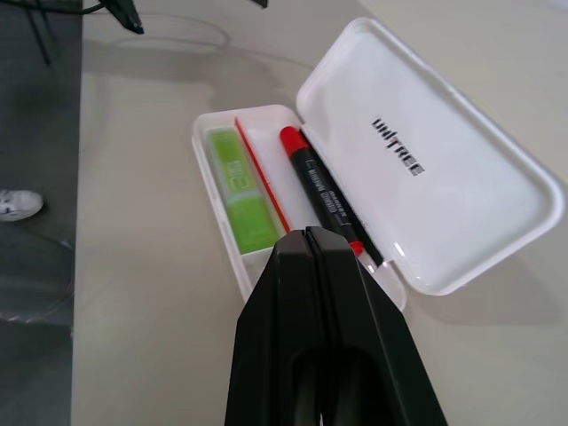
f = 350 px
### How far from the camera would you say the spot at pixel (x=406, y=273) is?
0.211 meters.

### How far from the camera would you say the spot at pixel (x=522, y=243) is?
0.167 meters.

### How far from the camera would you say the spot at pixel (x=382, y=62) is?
0.235 meters.

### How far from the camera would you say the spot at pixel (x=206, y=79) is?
0.330 meters.

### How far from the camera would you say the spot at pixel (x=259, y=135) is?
0.291 meters.

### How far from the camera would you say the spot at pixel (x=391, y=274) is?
0.216 meters.

